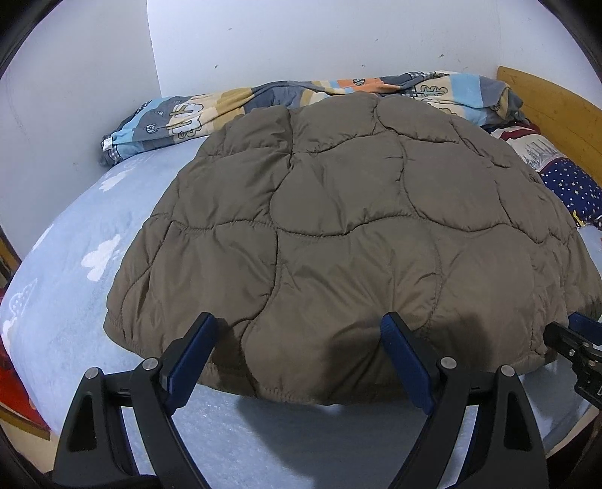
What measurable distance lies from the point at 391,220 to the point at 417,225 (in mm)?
17

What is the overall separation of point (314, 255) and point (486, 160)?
0.20 meters

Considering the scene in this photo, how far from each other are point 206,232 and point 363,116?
7.04 inches

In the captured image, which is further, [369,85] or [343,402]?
[369,85]

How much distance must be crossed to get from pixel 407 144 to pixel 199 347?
0.20 meters

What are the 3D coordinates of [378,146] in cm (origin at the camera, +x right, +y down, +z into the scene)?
(6.5, -8.6, 17.1)

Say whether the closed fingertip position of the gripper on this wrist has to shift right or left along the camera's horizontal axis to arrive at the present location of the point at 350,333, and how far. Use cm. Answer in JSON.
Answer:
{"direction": "right", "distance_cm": 2.5}

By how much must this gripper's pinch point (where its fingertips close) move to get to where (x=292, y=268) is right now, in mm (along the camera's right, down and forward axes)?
(-4, -25, 2)

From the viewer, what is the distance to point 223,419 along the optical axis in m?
0.13

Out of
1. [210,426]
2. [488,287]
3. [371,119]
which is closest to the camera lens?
[488,287]

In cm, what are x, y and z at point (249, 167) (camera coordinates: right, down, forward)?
(-4.3, -7.1, 18.6)

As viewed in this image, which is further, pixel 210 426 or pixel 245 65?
pixel 245 65

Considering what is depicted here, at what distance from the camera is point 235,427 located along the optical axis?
125mm

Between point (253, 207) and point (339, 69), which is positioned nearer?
point (253, 207)

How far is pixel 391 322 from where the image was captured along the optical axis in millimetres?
95

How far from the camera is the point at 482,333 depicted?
9.2 centimetres

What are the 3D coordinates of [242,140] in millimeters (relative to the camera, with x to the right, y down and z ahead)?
(-60, -115, 215)

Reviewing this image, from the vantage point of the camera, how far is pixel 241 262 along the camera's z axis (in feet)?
0.46

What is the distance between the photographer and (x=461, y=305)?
101 millimetres

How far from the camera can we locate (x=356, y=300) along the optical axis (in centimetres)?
11.5

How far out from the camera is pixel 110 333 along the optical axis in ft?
0.39

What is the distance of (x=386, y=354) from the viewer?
0.337 ft

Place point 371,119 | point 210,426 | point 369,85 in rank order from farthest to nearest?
point 369,85
point 371,119
point 210,426

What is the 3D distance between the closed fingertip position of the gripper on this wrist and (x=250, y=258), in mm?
44

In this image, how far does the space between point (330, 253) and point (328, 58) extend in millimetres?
1133

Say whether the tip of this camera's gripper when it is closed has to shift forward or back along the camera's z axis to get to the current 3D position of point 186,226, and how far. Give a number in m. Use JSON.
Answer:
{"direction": "forward", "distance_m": 0.032}

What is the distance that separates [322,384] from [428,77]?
0.96 meters
